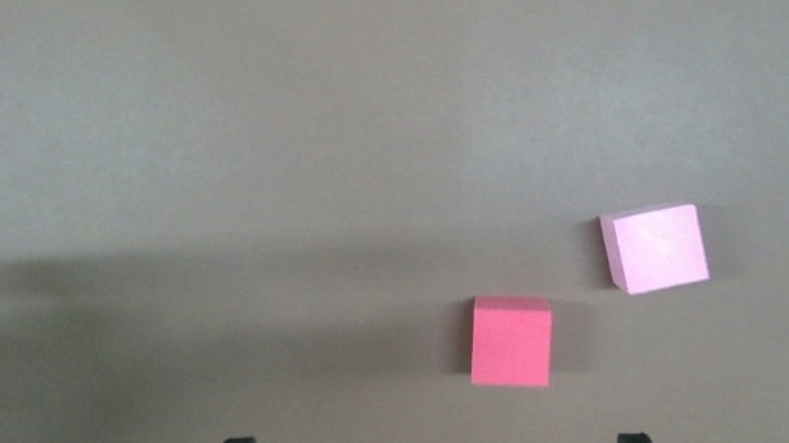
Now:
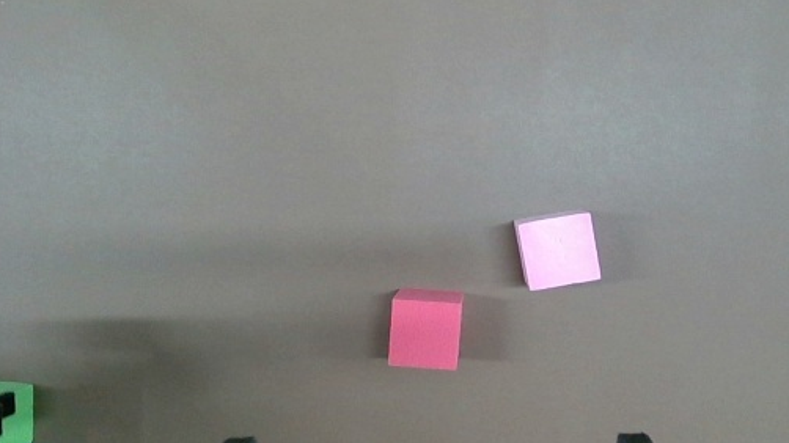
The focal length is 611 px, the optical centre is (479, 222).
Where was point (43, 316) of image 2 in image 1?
[83, 339]
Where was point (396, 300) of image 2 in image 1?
[478, 310]
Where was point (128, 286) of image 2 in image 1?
[174, 303]
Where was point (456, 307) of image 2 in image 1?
[545, 315]
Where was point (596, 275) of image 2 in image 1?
[704, 274]
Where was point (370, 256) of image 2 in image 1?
[440, 261]
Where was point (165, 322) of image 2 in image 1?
[217, 342]
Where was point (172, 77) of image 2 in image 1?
[215, 71]
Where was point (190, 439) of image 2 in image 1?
out of view
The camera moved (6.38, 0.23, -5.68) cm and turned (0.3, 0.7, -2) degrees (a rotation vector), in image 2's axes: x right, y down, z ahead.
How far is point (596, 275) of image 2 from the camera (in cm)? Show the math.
Match in image 1: (704, 274)
Lens distortion: small
With the camera's turn undone = (704, 274) rotated by (-0.3, -0.7, 2) degrees = (694, 285)
Disparity in x = 694 - 596 = 98 px
Pixels from centre = 694 - 479 = 215 px
Depth = (focal length × move right - pixels from centre × move ahead) / disparity = (611 × 6.38 - 215 × (-5.68)) / 98 = (3898.18 - (-1221.2)) / 98 = 5119.38 / 98 = 52.2 cm
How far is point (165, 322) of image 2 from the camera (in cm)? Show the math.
Match in image 1: (217, 342)
Lens distortion: small
With the camera's turn undone = (217, 342) rotated by (-0.3, -0.7, 2) degrees = (204, 337)
Disparity in x = 204 - 165 = 39 px
Pixels from centre = 204 - 479 = -275 px
Depth = (focal length × move right - pixels from centre × move ahead) / disparity = (611 × 6.38 - (-275) × (-5.68)) / 39 = (3898.18 - 1562) / 39 = 2336.18 / 39 = 59.9 cm
